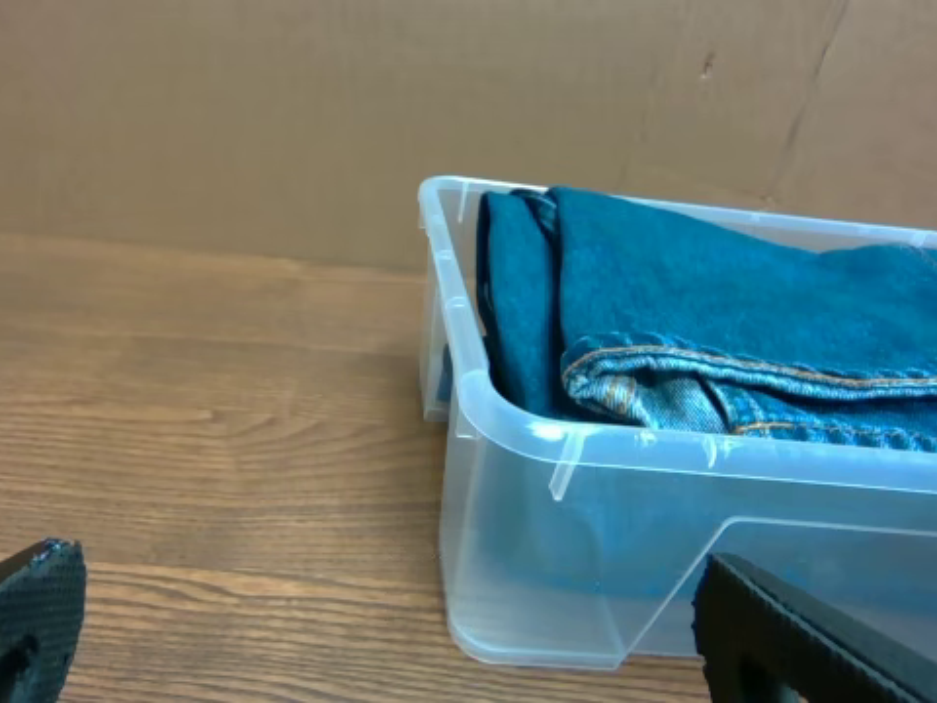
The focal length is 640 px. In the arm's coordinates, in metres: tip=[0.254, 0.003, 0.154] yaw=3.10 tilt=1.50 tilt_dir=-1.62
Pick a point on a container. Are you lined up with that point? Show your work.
Container: pixel (580, 528)
Going straight down, the gripper lands: below the image
Error right in the image ≈ 0.073 m
Error up in the image ≈ 0.087 m
Image right, in the arm's axes = (cos(yaw), sin(yaw)) = (cos(3.10), sin(3.10)) = (-0.999, 0.042)
Image up, in the arm's axes = (-sin(yaw), cos(yaw)) = (-0.042, -0.999)
Move = error right * image right + error up * image up = 0.073 * (-0.999, 0.042) + 0.087 * (-0.042, -0.999) = (-0.077, -0.084) m
Target = tip + move = (0.254, 0.003) + (-0.077, -0.084) = (0.177, -0.081) m
Distance to move = sqrt((-0.077)^2 + (-0.084)^2) = 0.114 m
Lined up (within 0.02 m)? 0.114 >= 0.02, so no
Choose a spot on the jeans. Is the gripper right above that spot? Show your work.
Jeans: pixel (775, 311)
Going straight down, the gripper lands: below the image
Error right in the image ≈ 0.181 m
Error up in the image ≈ 0.193 m
Image right, in the arm's axes = (cos(yaw), sin(yaw)) = (cos(3.10), sin(3.10)) = (-0.999, 0.042)
Image up, in the arm's axes = (-sin(yaw), cos(yaw)) = (-0.042, -0.999)
Move = error right * image right + error up * image up = 0.181 * (-0.999, 0.042) + 0.193 * (-0.042, -0.999) = (-0.189, -0.185) m
Target = tip + move = (0.254, 0.003) + (-0.189, -0.185) = (0.065, -0.182) m
Distance to move = sqrt((-0.189)^2 + (-0.185)^2) = 0.264 m
Lined up (within 0.02 m)? 0.264 >= 0.02, so no
